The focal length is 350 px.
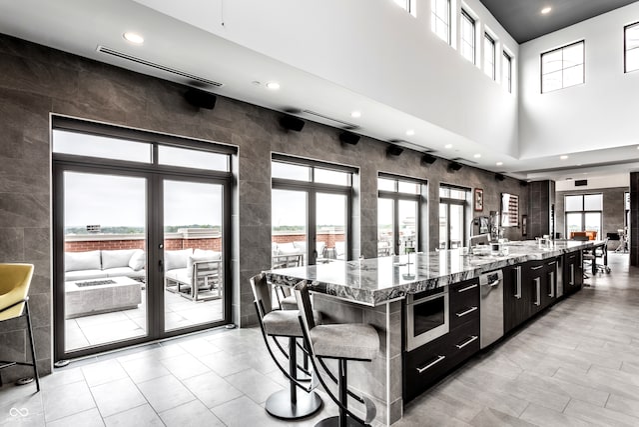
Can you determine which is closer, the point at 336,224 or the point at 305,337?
the point at 305,337

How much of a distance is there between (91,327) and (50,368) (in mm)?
924

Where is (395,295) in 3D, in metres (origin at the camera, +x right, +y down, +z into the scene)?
(0.48, 0.51, 2.18)

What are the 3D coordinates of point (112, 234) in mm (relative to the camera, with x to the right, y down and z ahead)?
(-2255, 228, 3783)

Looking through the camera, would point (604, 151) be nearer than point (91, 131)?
No

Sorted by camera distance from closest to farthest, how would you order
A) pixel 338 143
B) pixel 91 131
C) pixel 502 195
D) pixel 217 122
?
1. pixel 91 131
2. pixel 217 122
3. pixel 338 143
4. pixel 502 195

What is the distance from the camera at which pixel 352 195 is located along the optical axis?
6.38 meters

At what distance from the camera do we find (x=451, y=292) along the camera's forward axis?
9.44ft

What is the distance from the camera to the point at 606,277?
845 centimetres

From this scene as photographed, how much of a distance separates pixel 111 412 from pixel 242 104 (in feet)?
11.8

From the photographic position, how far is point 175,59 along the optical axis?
3.38 meters

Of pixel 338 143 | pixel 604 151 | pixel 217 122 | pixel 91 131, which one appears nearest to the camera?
pixel 91 131

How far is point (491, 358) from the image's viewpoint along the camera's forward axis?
340 cm

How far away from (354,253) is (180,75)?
4031 mm

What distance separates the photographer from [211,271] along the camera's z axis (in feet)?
15.3

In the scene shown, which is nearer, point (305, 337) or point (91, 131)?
point (305, 337)

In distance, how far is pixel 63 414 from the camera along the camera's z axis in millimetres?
2482

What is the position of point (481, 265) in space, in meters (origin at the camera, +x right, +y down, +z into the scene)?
(1.48, 0.47, 3.17)

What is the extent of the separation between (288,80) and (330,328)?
111 inches

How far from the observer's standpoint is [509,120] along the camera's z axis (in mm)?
7930

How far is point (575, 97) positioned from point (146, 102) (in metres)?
8.44

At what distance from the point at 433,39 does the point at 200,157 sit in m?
4.05

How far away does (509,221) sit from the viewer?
11297 mm
